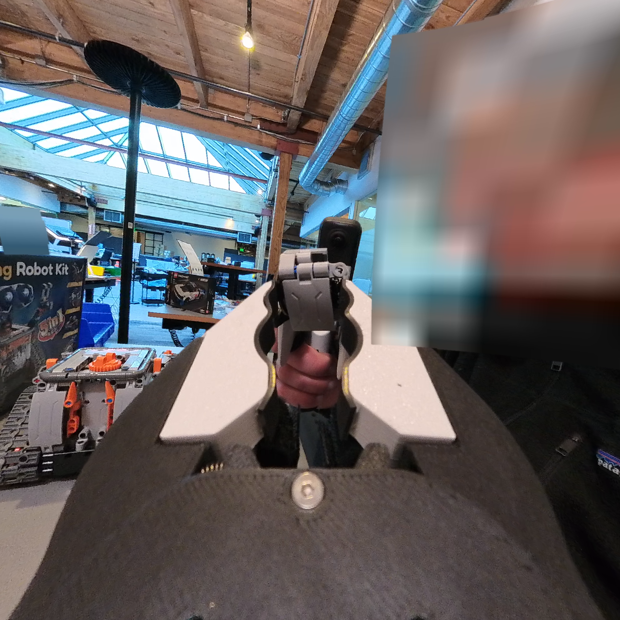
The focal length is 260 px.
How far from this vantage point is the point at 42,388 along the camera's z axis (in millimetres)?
250

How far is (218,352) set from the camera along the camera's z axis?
86 millimetres

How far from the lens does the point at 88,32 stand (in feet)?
9.798

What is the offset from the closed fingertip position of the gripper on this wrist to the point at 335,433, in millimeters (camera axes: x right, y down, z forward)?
(37, 196, 229)

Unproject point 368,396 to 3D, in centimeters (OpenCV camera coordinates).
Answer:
(1.6, 2.4, 7.1)

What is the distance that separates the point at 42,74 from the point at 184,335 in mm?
3789

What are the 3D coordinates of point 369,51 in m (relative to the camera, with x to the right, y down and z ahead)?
(0.439, -1.891, 1.906)

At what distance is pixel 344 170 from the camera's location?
4.221 metres

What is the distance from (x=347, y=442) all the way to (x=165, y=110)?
190.07 inches

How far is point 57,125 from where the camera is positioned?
4.777 meters

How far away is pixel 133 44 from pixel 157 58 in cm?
24.4

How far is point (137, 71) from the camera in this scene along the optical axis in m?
1.253

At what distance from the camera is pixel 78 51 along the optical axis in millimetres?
3002

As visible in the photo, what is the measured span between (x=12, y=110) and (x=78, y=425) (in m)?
6.992

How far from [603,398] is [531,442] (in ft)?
0.233

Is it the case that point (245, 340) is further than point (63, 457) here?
No

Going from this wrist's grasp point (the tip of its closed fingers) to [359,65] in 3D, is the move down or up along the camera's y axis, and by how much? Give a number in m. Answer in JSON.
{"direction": "up", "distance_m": 1.921}

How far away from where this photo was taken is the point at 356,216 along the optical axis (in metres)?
4.491

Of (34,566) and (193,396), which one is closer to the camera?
(193,396)

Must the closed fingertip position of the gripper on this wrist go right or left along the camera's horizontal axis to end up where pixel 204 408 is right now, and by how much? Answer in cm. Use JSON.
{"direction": "left", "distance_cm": 2.8}

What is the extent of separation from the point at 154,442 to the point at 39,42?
17.864ft

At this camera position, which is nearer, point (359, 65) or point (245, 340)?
point (245, 340)

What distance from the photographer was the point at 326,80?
319.2 cm

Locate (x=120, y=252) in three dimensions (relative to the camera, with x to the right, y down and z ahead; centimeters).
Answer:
(-342.7, -104.9, 470.7)

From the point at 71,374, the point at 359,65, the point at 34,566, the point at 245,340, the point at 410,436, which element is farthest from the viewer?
the point at 359,65

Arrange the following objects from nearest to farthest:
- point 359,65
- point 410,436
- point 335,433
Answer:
point 410,436, point 335,433, point 359,65

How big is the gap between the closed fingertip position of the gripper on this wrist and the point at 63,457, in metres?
0.312
